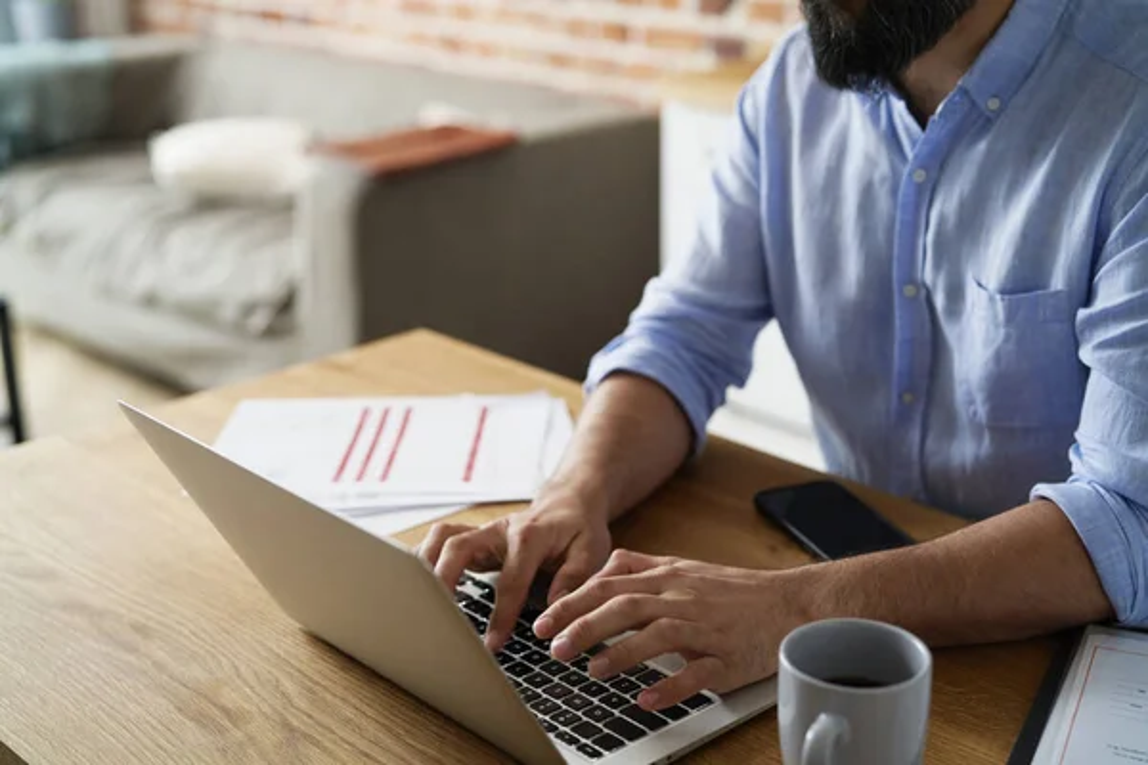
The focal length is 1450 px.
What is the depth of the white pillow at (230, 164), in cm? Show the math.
Edge pixels: (150, 163), (312, 163)
Real span across the view ≈ 37.4 cm
Apparent span = 312 - 150 = 162 px
Distance = focal length * real span / apparent span = 1450 * 37.4 / 162 = 334.8 cm
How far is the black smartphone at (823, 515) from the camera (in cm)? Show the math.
Edge pixels: (754, 497), (913, 542)
Real span across the view ≈ 12.8 cm
Apparent span = sqrt((913 - 754)^2 + (542 - 497)^2) = 165 px
Distance = focal length * real span / apparent span = 1450 * 12.8 / 165 = 112.5 cm
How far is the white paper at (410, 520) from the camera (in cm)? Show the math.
Edge pixels: (341, 515), (465, 508)
Real span across the view ≈ 9.9 cm
Apparent span = sqrt((465 - 341)^2 + (515 - 508)^2) = 124 px
Distance = focal length * real span / apparent span = 1450 * 9.9 / 124 = 115.8 cm
